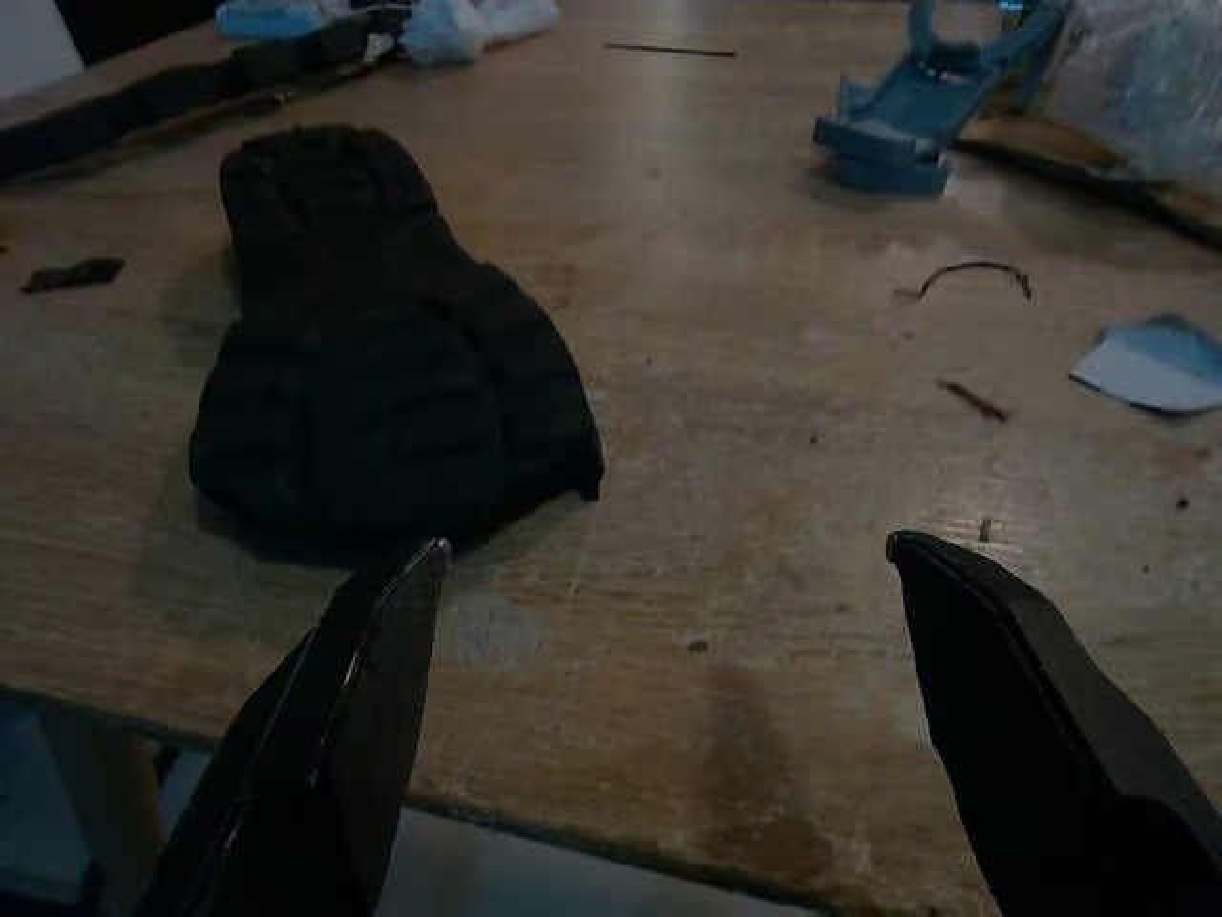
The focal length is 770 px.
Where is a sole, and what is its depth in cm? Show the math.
Pixel: (373, 354)
Endpoints: (229, 328), (578, 367)
Size in the image = sqrt((578 - 229)^2 + (367 - 328)^2) = 351 px
Actual size: about 9.6 cm
Depth = focal length * actual size / size in the image = 770 * 9.6 / 351 = 21.1 cm
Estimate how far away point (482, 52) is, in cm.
52.1
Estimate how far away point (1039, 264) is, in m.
0.293
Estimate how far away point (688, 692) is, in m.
0.159
